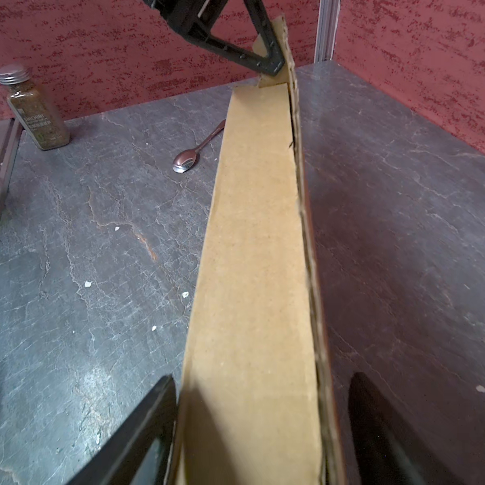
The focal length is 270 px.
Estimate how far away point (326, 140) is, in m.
0.474
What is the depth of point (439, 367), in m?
0.245
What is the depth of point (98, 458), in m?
0.062
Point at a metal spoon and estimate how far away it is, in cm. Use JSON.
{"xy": [186, 159], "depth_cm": 44.4}
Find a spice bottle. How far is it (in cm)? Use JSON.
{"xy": [35, 112], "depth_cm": 43.7}
